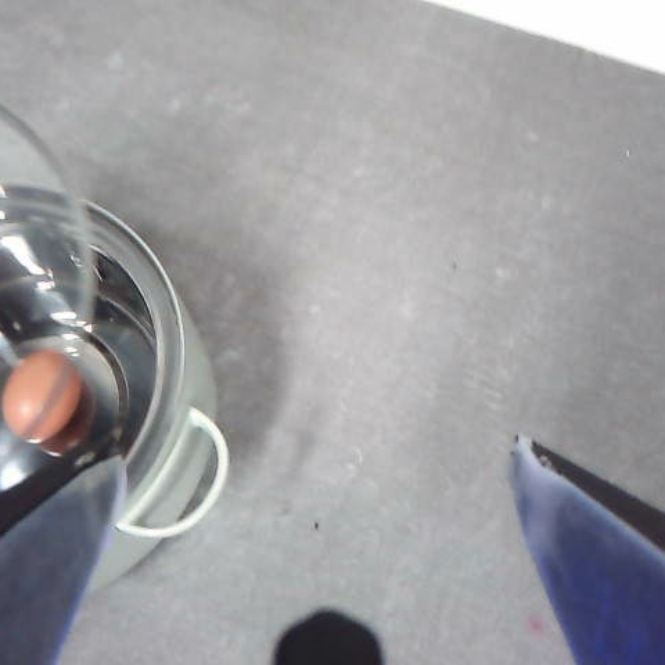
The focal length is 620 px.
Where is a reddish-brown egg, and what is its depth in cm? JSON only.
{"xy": [46, 396], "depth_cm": 38.5}
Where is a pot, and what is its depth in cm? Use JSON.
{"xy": [190, 403], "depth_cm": 34.4}
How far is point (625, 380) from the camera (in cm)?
48.5
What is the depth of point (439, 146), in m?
0.57
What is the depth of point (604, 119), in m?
0.58
